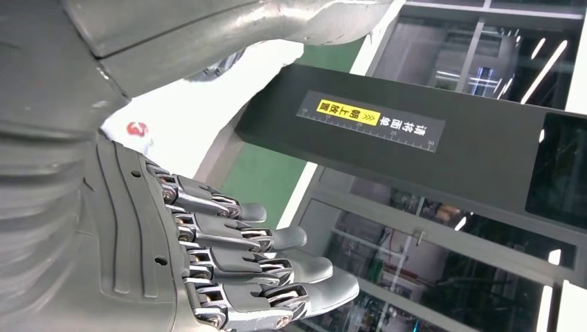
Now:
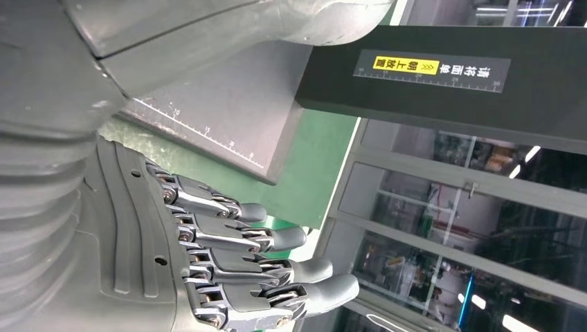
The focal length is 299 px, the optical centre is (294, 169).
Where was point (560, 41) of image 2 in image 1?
[488, 111]
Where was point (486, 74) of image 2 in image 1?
[422, 132]
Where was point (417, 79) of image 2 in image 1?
[357, 127]
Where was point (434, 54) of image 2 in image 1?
[377, 106]
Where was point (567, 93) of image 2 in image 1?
[492, 161]
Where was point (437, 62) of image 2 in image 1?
[378, 114]
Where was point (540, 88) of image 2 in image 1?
[470, 153]
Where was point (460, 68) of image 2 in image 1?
[399, 122]
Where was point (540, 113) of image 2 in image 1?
[468, 178]
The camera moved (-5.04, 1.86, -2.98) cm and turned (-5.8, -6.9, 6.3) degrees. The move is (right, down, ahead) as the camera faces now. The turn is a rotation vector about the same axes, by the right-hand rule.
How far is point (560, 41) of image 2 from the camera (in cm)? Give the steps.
Same point in image 1: (488, 111)
Lens distortion: small
Corrected for the turn = (488, 111) rotated by (5.8, 6.9, -6.3) degrees = (540, 46)
Disparity in x = 540 - 560 = -20 px
Pixels from centre = 540 - 294 = 246 px
Depth = (focal length * move right - pixels from centre * move ahead) / disparity = (299 * (-5.04) - 246 * (-2.98)) / (-20) = (-1506.96 - (-733.08)) / (-20) = -773.88 / (-20) = 38.7 cm
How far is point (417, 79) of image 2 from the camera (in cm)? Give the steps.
Same point in image 1: (357, 127)
Lens distortion: small
Corrected for the turn = (357, 127) rotated by (5.8, 6.9, -6.3) degrees = (390, 85)
Disparity in x = 390 - 417 = -27 px
Pixels from centre = 390 - 294 = 96 px
Depth = (focal length * move right - pixels from centre * move ahead) / disparity = (299 * (-5.04) - 96 * (-2.98)) / (-27) = (-1506.96 - (-286.08)) / (-27) = -1220.88 / (-27) = 45.2 cm
